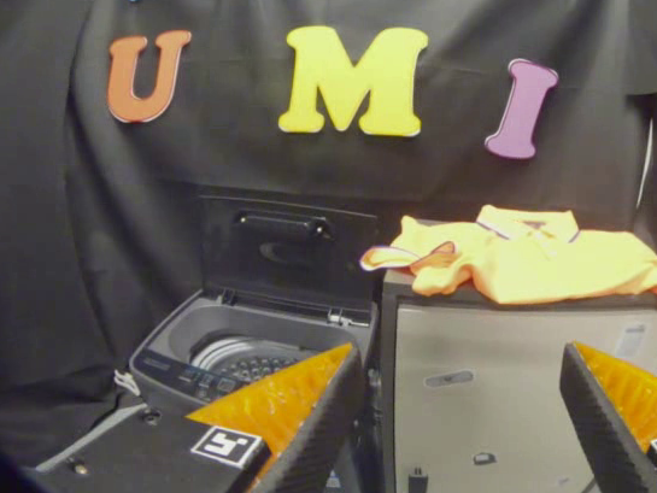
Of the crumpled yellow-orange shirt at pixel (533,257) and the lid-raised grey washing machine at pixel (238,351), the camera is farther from the lid-raised grey washing machine.
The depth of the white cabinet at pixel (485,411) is 44.9 cm.
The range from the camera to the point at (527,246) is 46.2 cm.
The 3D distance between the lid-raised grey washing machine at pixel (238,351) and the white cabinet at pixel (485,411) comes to 50.3 cm.
